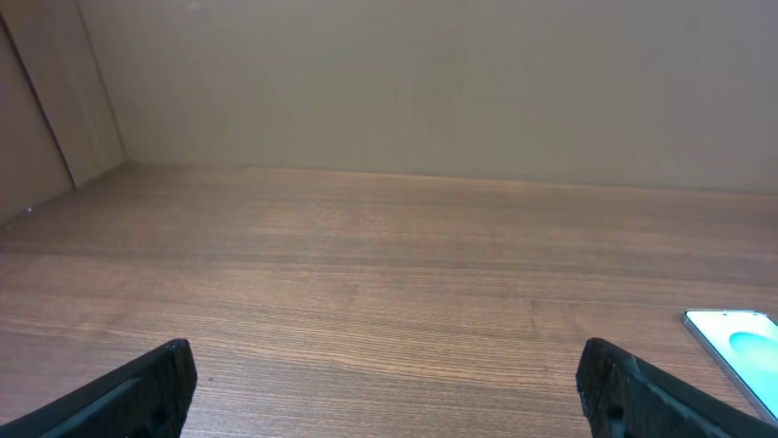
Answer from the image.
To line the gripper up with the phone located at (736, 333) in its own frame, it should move 289 millimetres to the right and 156 millimetres down.
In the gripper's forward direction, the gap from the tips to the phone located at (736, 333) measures 180 millimetres.
